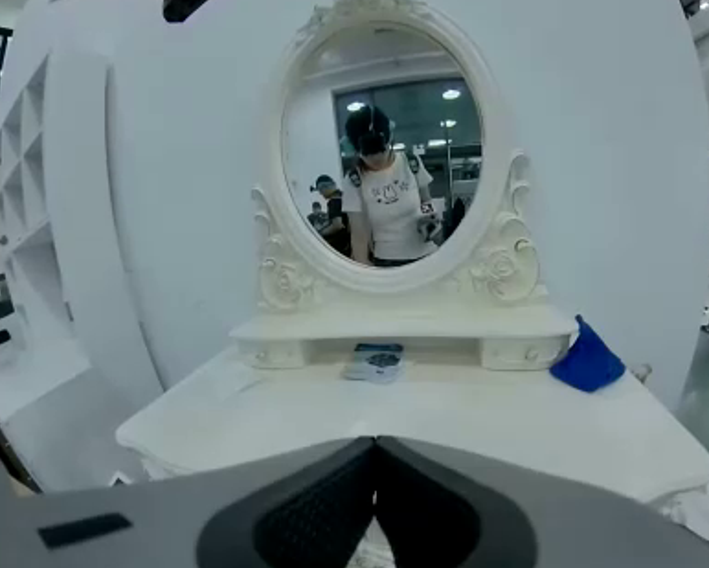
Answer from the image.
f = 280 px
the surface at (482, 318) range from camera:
520 millimeters
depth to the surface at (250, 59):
601 millimeters
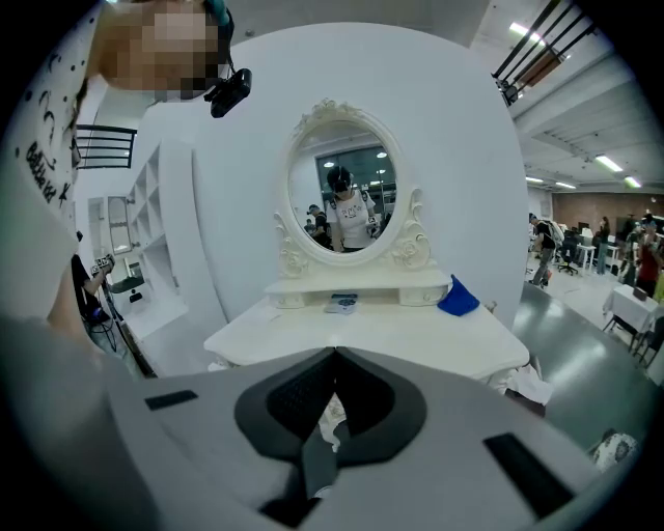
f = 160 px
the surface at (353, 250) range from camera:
660 millimeters
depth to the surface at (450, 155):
449 millimeters
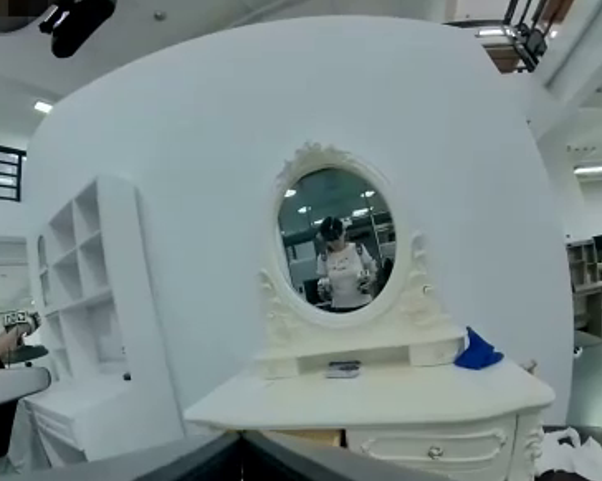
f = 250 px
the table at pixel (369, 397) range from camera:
583 millimeters
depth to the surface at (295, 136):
1078 millimeters
